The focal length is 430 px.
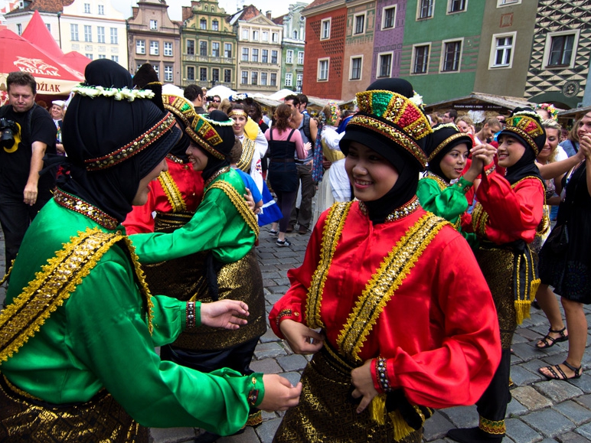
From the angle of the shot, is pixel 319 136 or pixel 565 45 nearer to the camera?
pixel 319 136

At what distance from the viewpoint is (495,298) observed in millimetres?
3190

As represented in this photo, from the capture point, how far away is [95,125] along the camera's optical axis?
4.28ft

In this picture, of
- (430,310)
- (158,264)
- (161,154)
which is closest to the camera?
(161,154)

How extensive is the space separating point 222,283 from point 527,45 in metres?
23.3

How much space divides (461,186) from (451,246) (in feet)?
4.76

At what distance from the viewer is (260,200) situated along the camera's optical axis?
11.0 ft

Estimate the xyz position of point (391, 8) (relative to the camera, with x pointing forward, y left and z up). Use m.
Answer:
(27.43, -6.05, 13.55)

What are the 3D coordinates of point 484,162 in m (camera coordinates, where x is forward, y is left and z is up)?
(2.78, -1.18, 0.37)

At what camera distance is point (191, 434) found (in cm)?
290

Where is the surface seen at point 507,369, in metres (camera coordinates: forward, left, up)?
(2.94, -1.39, -0.97)

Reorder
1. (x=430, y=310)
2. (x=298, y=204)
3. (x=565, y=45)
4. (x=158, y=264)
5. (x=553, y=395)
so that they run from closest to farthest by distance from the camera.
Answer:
(x=430, y=310) → (x=158, y=264) → (x=553, y=395) → (x=298, y=204) → (x=565, y=45)

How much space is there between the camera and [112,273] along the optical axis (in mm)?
1240

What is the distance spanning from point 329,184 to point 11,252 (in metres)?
4.46

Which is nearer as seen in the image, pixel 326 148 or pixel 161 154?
pixel 161 154

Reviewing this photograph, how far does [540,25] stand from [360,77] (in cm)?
1183

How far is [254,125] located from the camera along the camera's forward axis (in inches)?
283

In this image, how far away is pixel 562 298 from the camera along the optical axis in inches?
156

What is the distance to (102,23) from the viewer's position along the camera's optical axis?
158 ft

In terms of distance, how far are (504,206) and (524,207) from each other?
0.16 metres

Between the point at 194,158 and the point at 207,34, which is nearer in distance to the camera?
the point at 194,158

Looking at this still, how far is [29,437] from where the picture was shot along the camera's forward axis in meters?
1.30

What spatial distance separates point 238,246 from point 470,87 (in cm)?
2416
